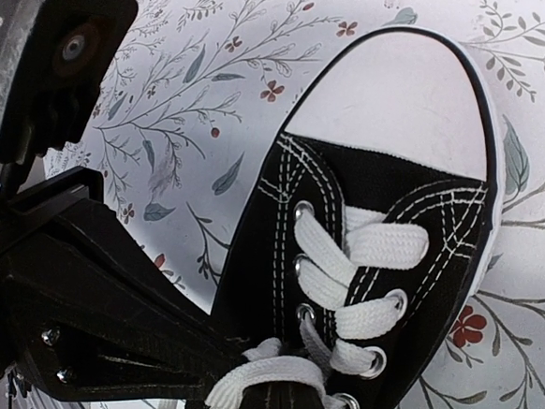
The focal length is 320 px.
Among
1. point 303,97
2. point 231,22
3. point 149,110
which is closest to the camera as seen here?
point 303,97

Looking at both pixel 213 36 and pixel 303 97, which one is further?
pixel 213 36

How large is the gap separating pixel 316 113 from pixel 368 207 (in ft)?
0.124

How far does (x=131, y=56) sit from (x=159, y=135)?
0.147m

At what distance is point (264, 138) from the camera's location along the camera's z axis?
163 mm

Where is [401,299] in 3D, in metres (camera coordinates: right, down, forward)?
(0.032, 0.024, 0.073)

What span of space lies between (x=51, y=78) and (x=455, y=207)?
0.343 feet

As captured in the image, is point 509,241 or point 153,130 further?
point 153,130

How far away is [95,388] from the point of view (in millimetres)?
85

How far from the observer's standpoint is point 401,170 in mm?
79

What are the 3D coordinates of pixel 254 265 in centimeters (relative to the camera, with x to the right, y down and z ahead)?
(-0.7, 2.2, 11.3)

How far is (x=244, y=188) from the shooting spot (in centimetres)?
16.2

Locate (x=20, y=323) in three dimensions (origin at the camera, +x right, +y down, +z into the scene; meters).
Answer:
(-0.072, 0.034, 0.068)

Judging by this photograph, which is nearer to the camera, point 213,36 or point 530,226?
point 530,226

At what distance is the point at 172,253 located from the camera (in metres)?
0.179

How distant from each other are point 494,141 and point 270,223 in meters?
0.077

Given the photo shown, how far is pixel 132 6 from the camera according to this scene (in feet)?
0.218

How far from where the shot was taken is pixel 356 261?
0.083 meters

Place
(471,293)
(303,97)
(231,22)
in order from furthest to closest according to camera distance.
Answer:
(231,22) > (303,97) > (471,293)

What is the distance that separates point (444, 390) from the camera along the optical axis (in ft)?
0.297

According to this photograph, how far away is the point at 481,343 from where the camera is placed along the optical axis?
89mm

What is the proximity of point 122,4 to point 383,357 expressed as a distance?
4.38 inches
